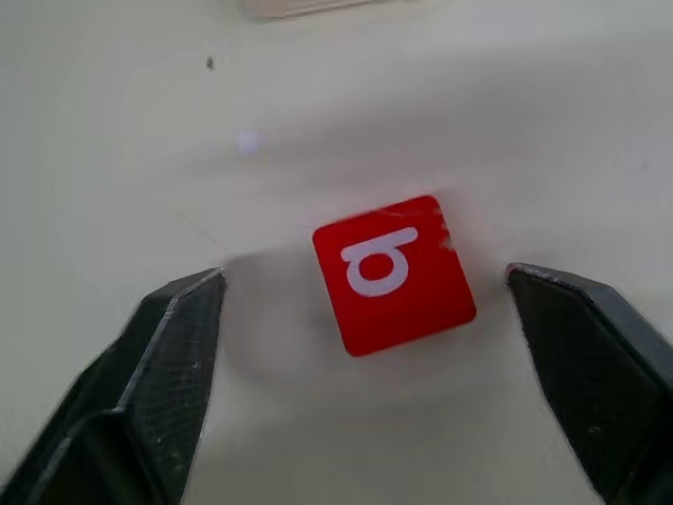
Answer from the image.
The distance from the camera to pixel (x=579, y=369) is 3in.
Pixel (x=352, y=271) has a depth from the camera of 4in.
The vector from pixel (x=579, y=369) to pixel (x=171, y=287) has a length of 3in.
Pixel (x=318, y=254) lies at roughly 4in from the camera.
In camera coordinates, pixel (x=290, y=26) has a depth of 5in.
